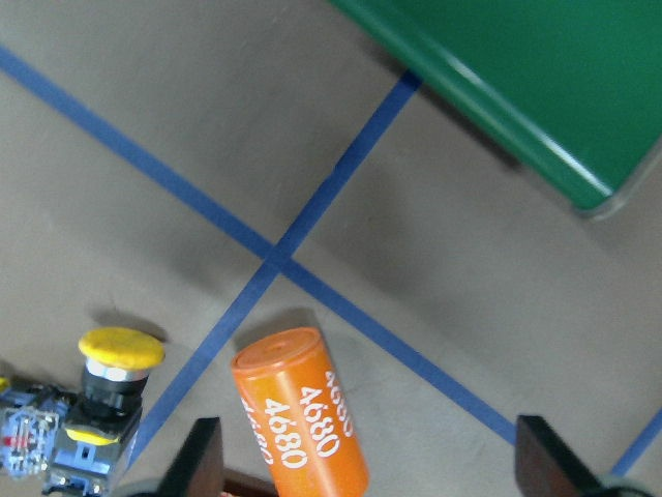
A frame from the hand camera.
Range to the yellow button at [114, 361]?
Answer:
0.211 metres
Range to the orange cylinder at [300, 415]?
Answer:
0.214 metres
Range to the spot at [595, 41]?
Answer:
0.178 metres
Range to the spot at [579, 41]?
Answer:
0.178 metres
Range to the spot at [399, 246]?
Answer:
0.254 metres
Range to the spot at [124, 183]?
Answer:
0.236 metres
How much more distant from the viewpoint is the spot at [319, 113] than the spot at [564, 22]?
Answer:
0.065 metres
